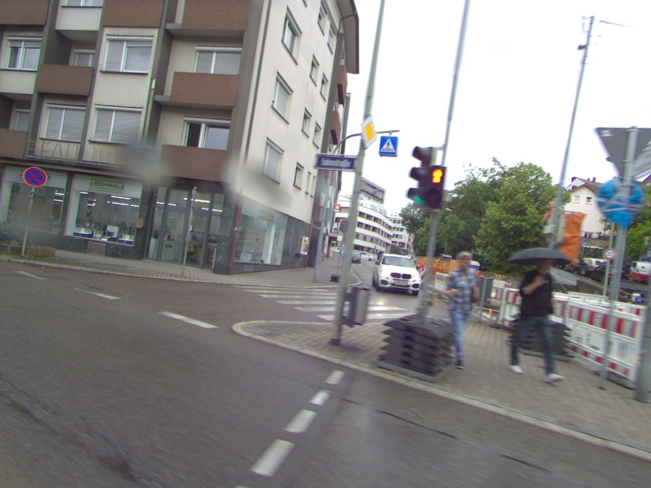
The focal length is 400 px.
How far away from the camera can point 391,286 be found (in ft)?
57.9

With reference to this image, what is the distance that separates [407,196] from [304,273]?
16320 mm

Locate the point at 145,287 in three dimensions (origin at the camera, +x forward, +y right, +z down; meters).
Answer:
(10.83, -4.73, 1.12)

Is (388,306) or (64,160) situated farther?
(64,160)

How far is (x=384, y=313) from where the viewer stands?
443 inches

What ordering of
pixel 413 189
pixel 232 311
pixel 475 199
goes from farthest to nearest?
pixel 475 199 > pixel 232 311 > pixel 413 189

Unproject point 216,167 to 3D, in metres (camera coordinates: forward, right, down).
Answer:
(15.93, -4.19, -2.86)

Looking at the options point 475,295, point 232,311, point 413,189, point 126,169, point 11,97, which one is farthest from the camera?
point 11,97

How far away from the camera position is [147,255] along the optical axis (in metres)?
17.5

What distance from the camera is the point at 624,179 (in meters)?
5.72

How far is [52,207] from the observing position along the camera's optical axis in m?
26.3

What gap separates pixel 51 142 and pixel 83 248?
482 centimetres

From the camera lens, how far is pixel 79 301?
7.83 m

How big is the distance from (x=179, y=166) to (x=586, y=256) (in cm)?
3575

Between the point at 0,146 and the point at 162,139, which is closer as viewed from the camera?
the point at 162,139

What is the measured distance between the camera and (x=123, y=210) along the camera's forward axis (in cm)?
3106

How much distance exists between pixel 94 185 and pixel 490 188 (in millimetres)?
42079

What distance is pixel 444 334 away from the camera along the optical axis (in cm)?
541

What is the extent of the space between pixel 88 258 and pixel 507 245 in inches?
1101

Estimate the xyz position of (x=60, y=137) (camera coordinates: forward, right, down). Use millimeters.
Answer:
(18652, -11774, -4540)

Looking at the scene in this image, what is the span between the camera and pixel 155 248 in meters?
18.3

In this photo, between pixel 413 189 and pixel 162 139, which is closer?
pixel 413 189

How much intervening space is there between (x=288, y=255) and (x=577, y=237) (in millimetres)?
16506
